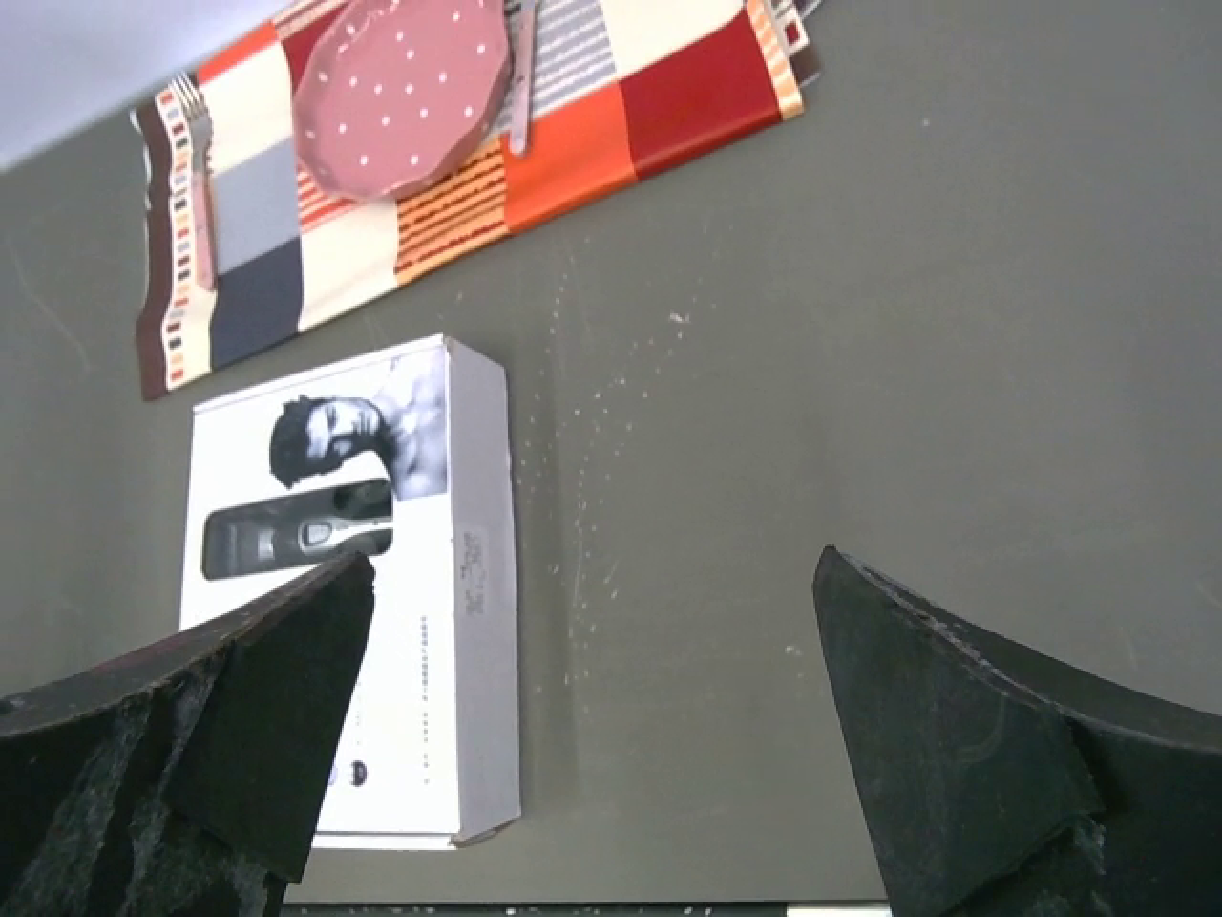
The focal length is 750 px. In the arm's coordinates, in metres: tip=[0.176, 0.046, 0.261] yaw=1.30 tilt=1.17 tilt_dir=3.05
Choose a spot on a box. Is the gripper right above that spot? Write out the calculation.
Box: pixel (375, 453)
Where the gripper would land: (800, 627)
Error right in the image ≈ -0.224 m
Error up in the image ≈ 0.099 m
Image right, in the arm's axes = (cos(yaw), sin(yaw)) = (cos(1.30), sin(1.30)) = (0.267, 0.964)
Image up, in the arm's axes = (-sin(yaw), cos(yaw)) = (-0.964, 0.267)
Move = error right × image right + error up × image up = -0.224 × (0.267, 0.964) + 0.099 × (-0.964, 0.267) = (-0.155, -0.190) m
Target = tip + move = (0.176, 0.046) + (-0.155, -0.190) = (0.021, -0.144) m
Length of the move = √((-0.155)² + (-0.190)²) = 0.245 m
Lined up (within 0.02 m)? 0.245 ≥ 0.02, so no
